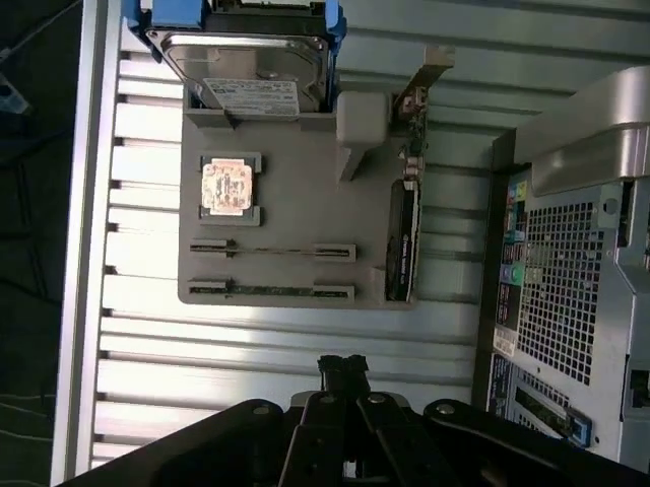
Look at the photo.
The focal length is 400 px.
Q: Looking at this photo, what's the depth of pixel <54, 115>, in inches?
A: Approximately 47 in.
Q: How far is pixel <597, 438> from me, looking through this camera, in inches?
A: Approximately 9 in.
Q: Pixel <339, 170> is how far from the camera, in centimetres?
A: Approximately 35 cm.
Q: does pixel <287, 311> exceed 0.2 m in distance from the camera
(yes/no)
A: Yes.
